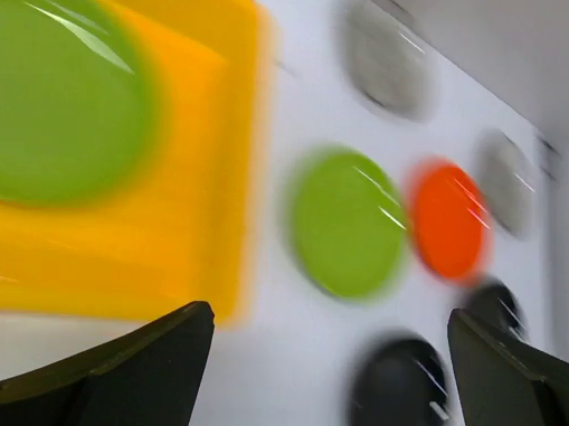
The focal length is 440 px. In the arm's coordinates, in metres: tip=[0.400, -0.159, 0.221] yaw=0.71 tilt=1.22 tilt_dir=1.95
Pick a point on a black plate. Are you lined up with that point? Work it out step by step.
Black plate: pixel (398, 400)
Going straight down, the gripper lands at: (137, 333)
Error right in the picture ≈ 0.261 m
Error up in the picture ≈ -0.057 m
Picture right, in the arm's axes = (cos(yaw), sin(yaw)) = (cos(0.71), sin(0.71)) = (0.758, 0.652)
Picture up, in the arm's axes = (-sin(yaw), cos(yaw)) = (-0.652, 0.758)
Move = error right × picture right + error up × picture up = 0.261 × (0.758, 0.652) + (-0.057) × (-0.652, 0.758) = (0.235, 0.127) m
New position = tip + move = (0.400, -0.159) + (0.235, 0.127) = (0.635, -0.032) m
Distance to move = √(0.235² + 0.127²) = 0.267 m
Lined up (within 0.02 m)? 0.267 ≥ 0.02, so no
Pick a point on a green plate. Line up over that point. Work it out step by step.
Green plate: pixel (349, 223)
Going straight down, the gripper lands at: (137, 333)
Error right in the picture ≈ 0.183 m
Error up in the picture ≈ 0.115 m
Picture right, in the arm's axes = (cos(yaw), sin(yaw)) = (cos(0.71), sin(0.71)) = (0.758, 0.652)
Picture up, in the arm's axes = (-sin(yaw), cos(yaw)) = (-0.652, 0.758)
Move = error right × picture right + error up × picture up = 0.183 × (0.758, 0.652) + 0.115 × (-0.652, 0.758) = (0.064, 0.206) m
New position = tip + move = (0.400, -0.159) + (0.064, 0.206) = (0.464, 0.047) m
Distance to move = √(0.064² + 0.206²) = 0.216 m
Lined up already (within 0.02 m)? 0.216 ≥ 0.02, so no
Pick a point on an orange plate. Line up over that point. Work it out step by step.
Orange plate: pixel (451, 217)
Going straight down, the gripper lands at: (137, 333)
Error right in the picture ≈ 0.348 m
Error up in the picture ≈ 0.157 m
Picture right, in the arm's axes = (cos(yaw), sin(yaw)) = (cos(0.71), sin(0.71)) = (0.758, 0.652)
Picture up, in the arm's axes = (-sin(yaw), cos(yaw)) = (-0.652, 0.758)
Move = error right × picture right + error up × picture up = 0.348 × (0.758, 0.652) + 0.157 × (-0.652, 0.758) = (0.161, 0.346) m
New position = tip + move = (0.400, -0.159) + (0.161, 0.346) = (0.561, 0.187) m
Distance to move = √(0.161² + 0.346²) = 0.382 m
Lined up already (within 0.02 m)? 0.382 ≥ 0.02, so no
